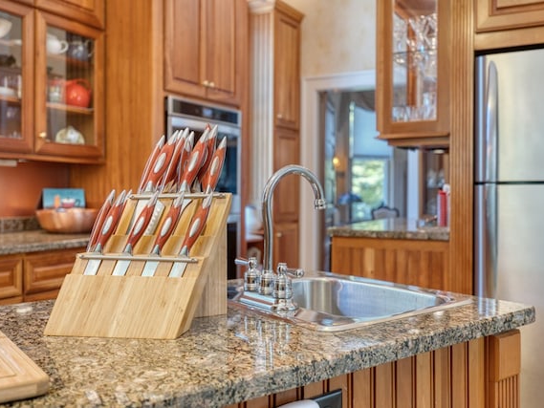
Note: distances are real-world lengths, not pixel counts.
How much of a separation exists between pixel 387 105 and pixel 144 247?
188 centimetres

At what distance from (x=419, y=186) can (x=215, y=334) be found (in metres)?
3.62

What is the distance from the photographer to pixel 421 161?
4.30 m

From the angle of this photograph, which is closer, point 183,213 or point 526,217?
point 183,213

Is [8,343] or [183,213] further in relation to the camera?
[183,213]

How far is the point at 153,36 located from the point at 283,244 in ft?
7.00

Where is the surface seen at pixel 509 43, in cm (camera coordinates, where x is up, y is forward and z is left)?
(65, 217, -96)

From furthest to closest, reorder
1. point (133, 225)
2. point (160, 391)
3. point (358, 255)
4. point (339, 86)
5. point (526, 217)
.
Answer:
point (339, 86) > point (358, 255) > point (526, 217) > point (133, 225) > point (160, 391)

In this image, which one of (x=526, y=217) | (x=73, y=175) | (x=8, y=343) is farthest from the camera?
(x=73, y=175)

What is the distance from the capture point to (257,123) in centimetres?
442

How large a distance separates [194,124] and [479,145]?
1584mm

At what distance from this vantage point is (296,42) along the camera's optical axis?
465 centimetres

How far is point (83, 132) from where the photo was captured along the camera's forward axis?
2.99 meters

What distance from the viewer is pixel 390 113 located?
2.61 meters

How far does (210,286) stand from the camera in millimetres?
1064

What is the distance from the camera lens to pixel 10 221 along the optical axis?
2.95 meters

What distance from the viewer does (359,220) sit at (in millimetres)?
4927

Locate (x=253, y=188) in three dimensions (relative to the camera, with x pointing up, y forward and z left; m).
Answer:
(0.13, 4.44, 0.15)

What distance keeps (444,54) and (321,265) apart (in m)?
2.64

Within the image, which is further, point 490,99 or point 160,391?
point 490,99

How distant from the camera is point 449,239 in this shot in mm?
2299

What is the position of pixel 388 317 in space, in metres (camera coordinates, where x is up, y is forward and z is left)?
(-0.22, 1.02, -0.22)

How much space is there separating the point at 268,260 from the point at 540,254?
53.0 inches
